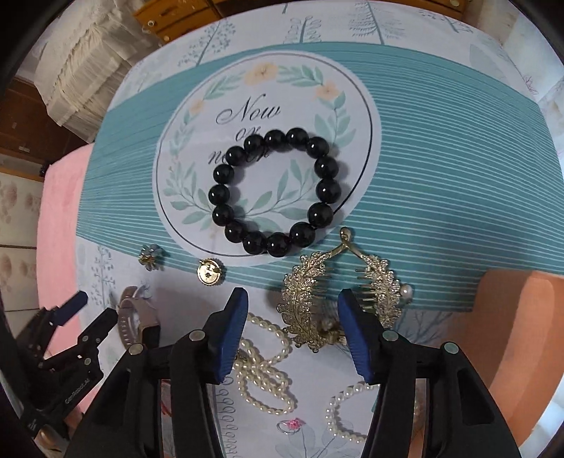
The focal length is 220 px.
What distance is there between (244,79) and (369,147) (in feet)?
0.436

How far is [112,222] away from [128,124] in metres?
0.138

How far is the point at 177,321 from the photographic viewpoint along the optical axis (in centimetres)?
15.4

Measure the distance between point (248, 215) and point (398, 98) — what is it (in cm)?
14.5

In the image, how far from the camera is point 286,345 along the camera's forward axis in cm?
13.1

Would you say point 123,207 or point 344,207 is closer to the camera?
point 344,207

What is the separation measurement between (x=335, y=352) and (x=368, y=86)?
19.4cm

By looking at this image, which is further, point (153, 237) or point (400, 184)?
point (153, 237)

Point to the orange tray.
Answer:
(521,338)

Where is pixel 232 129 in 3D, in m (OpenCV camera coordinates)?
(-0.047, -0.090, 0.152)

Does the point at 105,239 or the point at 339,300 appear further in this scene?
the point at 105,239

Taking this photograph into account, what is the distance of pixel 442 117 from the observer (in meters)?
0.114

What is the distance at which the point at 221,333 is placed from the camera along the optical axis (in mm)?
76

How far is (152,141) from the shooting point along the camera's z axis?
178mm

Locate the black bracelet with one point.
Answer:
(275, 190)

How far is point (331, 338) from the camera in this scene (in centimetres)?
12.4

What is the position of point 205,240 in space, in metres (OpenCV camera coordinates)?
(-0.063, -0.001, 0.150)

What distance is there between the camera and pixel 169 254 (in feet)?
0.522

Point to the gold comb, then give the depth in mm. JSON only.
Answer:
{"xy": [302, 296], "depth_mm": 129}

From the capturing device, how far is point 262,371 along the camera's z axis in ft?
0.439
